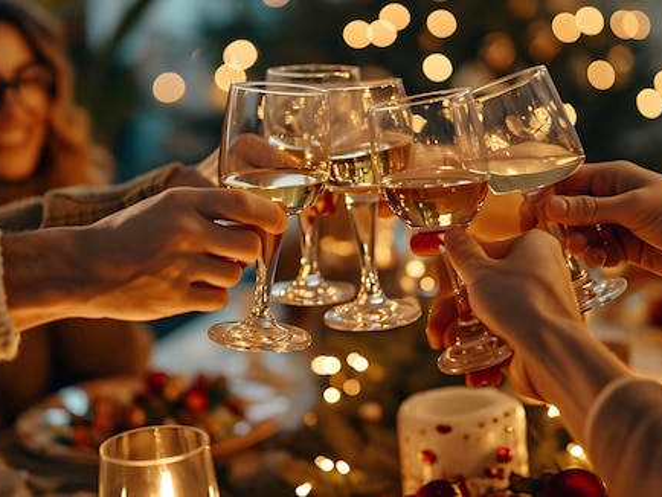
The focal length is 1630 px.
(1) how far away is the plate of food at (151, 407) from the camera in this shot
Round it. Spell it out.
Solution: one hundred seventy-three centimetres
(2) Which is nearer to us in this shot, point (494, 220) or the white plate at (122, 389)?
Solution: point (494, 220)
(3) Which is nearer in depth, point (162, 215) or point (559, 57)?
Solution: point (162, 215)
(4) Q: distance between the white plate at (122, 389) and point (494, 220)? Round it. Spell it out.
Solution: fifty-four centimetres
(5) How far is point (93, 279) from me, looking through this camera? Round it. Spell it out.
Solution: one hundred twenty-nine centimetres
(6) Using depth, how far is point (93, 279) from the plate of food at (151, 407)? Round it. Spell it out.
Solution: forty-six centimetres
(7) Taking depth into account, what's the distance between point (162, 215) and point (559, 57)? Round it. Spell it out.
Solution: one hundred six centimetres
